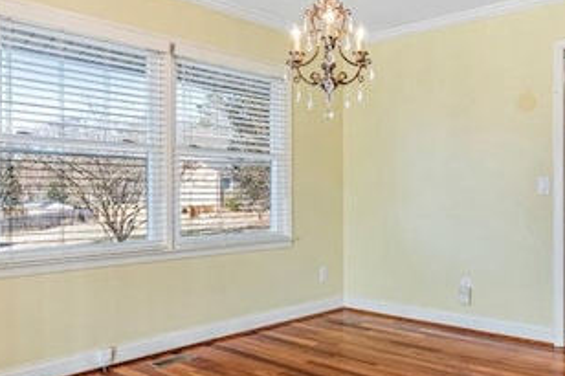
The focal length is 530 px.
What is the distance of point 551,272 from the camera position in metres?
3.53

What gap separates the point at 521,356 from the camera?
3.27 metres

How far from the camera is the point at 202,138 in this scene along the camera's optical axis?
3965mm

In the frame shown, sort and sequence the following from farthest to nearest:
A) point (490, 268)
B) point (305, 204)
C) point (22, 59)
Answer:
1. point (305, 204)
2. point (490, 268)
3. point (22, 59)

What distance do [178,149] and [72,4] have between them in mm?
1056

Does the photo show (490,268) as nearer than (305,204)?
Yes

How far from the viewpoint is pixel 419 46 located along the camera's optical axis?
4373 mm

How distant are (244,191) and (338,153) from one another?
43.0 inches

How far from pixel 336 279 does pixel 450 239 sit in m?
1.20

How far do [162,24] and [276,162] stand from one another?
1341mm

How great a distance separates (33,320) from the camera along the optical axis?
3.19 meters

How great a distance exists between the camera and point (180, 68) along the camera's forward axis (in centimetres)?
386

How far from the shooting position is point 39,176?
325 centimetres

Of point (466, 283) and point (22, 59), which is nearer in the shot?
point (22, 59)

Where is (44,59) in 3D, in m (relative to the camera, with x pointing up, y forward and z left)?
(0.72, 3.27, 1.31)

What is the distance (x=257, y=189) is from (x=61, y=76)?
1635 millimetres

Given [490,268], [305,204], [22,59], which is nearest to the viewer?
[22,59]

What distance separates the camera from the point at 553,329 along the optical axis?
138 inches

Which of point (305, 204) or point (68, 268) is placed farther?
point (305, 204)

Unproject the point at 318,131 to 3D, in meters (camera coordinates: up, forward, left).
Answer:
(0.50, 4.72, -0.34)

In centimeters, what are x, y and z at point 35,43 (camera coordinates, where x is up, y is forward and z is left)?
(81, 324, 135)

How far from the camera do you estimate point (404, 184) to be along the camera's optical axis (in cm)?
446

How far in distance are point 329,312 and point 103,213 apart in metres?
2.18
